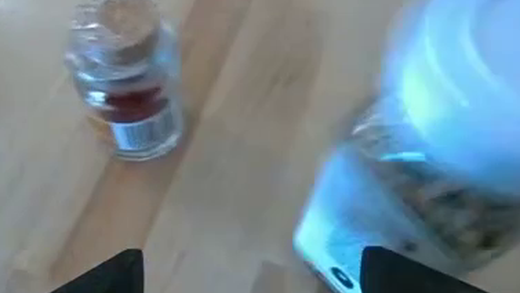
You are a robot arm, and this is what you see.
A vertical line sweeps across the photo from left to right. Which does it reach last, the spice jar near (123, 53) or the white round lid?
The white round lid

If the white round lid is pushed straight away from the spice jar, which way does the white round lid slide in the image, right or left?
Right

